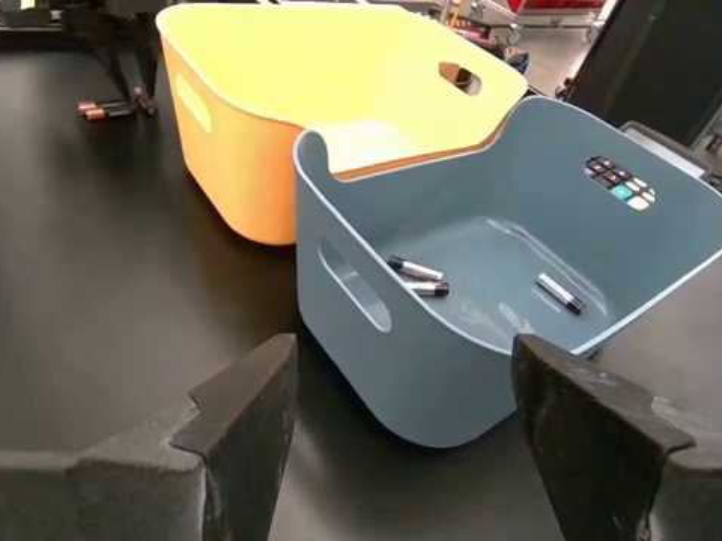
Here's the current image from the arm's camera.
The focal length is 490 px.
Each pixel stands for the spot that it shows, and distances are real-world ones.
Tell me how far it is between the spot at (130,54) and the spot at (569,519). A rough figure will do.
547 millimetres.
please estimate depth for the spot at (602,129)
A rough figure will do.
375 millimetres.
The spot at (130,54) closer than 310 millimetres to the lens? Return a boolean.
False
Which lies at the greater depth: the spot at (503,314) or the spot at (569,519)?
The spot at (503,314).
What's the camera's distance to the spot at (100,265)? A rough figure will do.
335 millimetres.
